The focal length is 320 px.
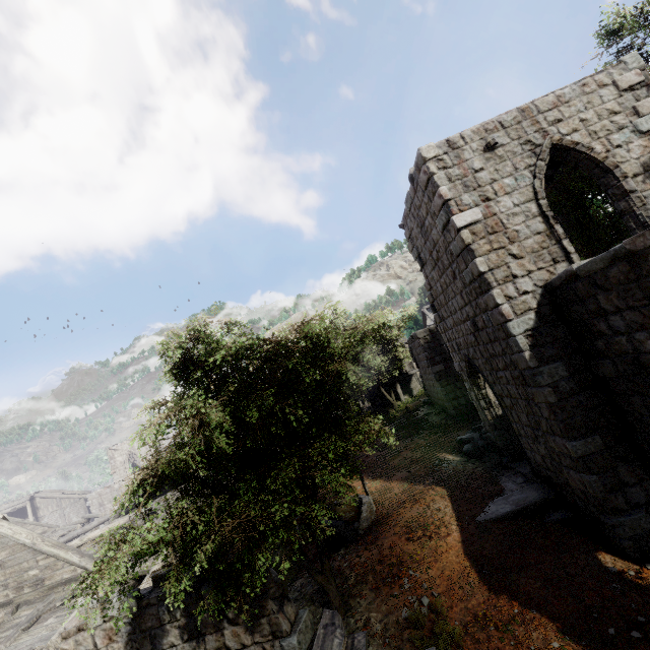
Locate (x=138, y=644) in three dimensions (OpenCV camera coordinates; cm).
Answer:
(-379, 650, 661)

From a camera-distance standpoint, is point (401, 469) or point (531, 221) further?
point (401, 469)

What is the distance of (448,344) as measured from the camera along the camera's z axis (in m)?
13.2

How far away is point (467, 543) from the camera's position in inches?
330

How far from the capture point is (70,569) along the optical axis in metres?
11.5

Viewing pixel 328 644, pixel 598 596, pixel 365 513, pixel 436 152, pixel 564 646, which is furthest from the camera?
pixel 365 513

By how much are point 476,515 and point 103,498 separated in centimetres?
4976

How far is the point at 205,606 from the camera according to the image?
607 centimetres

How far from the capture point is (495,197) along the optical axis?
323 inches

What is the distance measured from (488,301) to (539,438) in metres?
3.94

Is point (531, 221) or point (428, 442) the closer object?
point (531, 221)

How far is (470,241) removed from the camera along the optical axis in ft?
26.4

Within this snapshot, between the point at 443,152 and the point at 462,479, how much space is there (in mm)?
10209

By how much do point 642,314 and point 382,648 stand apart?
26.6 feet

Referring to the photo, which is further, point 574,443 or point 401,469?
point 401,469

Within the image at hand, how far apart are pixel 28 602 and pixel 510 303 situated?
18468mm

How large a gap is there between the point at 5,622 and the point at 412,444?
1676cm

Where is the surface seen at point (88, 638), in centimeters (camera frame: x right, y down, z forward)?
(-490, 650, 675)

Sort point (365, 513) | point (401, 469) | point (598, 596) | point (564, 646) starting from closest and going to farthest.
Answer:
point (564, 646), point (598, 596), point (365, 513), point (401, 469)

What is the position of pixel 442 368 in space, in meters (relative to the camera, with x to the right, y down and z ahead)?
(6.47, 2.38, 17.92)

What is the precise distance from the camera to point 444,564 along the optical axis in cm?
805

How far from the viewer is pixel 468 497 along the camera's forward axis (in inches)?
400

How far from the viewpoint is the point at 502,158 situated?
27.3ft
